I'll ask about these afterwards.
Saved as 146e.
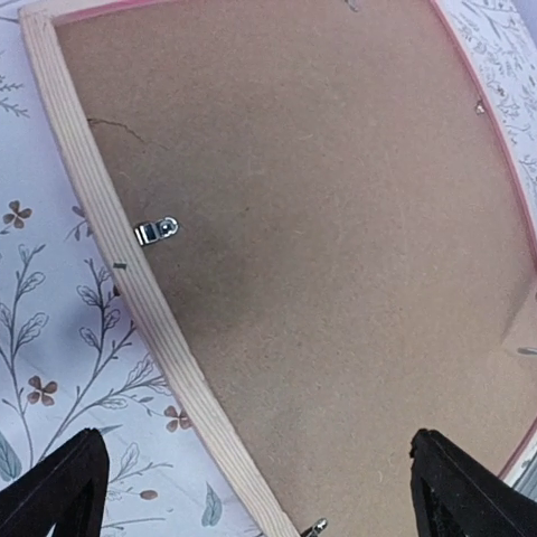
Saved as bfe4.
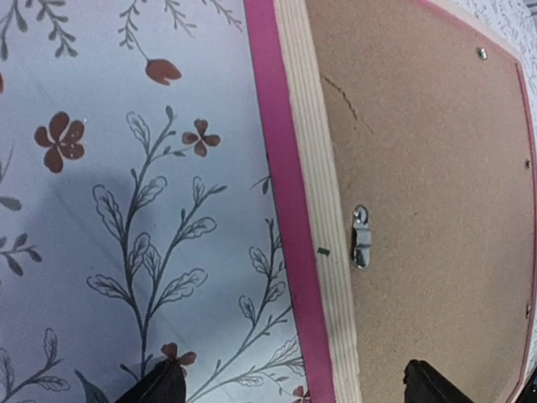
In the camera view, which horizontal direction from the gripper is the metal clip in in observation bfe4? right
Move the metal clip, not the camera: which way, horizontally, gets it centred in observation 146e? right
